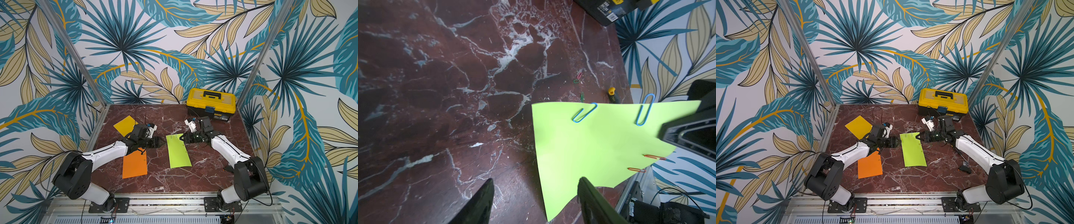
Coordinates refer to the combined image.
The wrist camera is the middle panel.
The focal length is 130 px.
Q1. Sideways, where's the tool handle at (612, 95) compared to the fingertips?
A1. 24.2 centimetres right.

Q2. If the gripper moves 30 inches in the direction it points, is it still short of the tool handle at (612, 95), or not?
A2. No.

